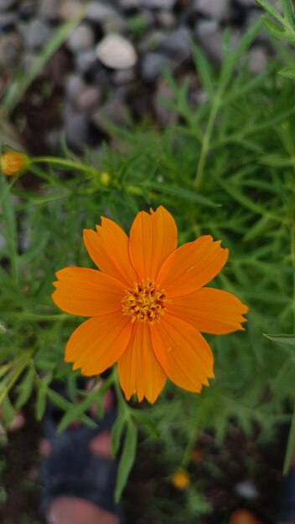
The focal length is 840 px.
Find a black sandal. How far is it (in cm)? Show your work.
Pixel: (78, 465)
Opposite edges: (49, 404), (121, 523)
Span in the image = sqrt((121 - 49)^2 + (523 - 404)^2) = 139 px
Actual span: about 12.6 cm
Depth = focal length * actual span / span in the image = 840 * 12.6 / 139 = 76.1 cm
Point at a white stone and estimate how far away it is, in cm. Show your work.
Pixel: (116, 52)
Opposite edges: (98, 43), (136, 62)
Span in the image = sqrt((136 - 98)^2 + (62 - 43)^2) = 42 px
Actual span: about 4.0 cm
Depth = focal length * actual span / span in the image = 840 * 4.0 / 42 = 80.0 cm
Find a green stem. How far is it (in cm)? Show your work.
Pixel: (207, 140)
Opposite edges: (196, 187), (219, 92)
Span in the image = sqrt((219 - 196)^2 + (187 - 92)^2) = 98 px
Actual span: about 6.5 cm
Depth = focal length * actual span / span in the image = 840 * 6.5 / 98 = 55.7 cm
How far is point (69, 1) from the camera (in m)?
0.835
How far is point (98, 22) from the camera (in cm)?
82.6
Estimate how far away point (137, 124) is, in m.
0.792
